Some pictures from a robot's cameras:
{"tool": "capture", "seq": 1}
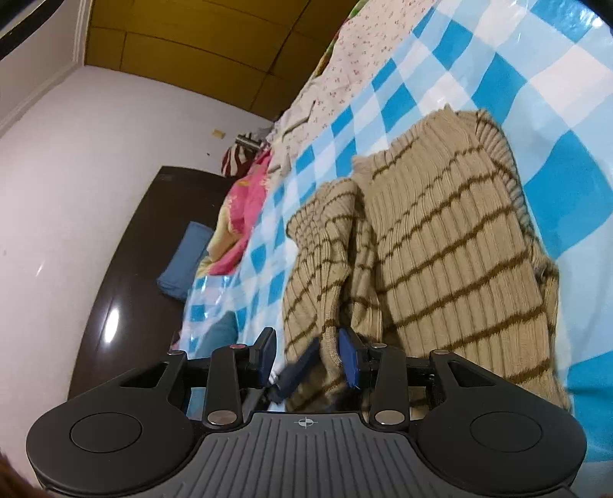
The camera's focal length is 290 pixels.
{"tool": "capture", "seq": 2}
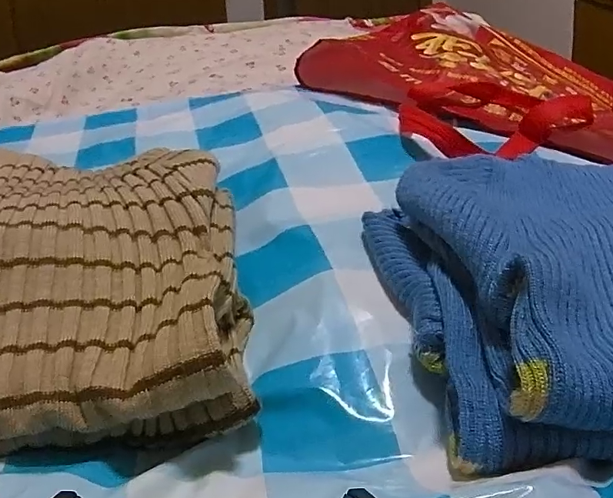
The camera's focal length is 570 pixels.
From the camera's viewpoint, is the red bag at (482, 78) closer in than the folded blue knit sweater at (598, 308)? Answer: no
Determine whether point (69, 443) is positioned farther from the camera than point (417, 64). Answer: no
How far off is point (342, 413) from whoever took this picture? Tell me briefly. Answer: About 22.9 cm from the camera.
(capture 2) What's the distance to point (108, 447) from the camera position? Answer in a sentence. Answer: It's roughly 21.1 cm from the lens.
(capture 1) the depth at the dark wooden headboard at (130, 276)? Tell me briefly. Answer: Roughly 115.2 cm from the viewpoint.
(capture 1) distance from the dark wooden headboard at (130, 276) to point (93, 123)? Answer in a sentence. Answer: My estimate is 135.7 cm.
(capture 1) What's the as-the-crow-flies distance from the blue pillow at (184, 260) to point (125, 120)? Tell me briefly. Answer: About 140.6 cm, straight-line.
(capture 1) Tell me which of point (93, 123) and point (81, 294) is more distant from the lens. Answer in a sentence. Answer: Point (93, 123) is farther.
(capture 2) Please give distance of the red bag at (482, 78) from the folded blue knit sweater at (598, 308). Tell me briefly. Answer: Approximately 43.9 cm.
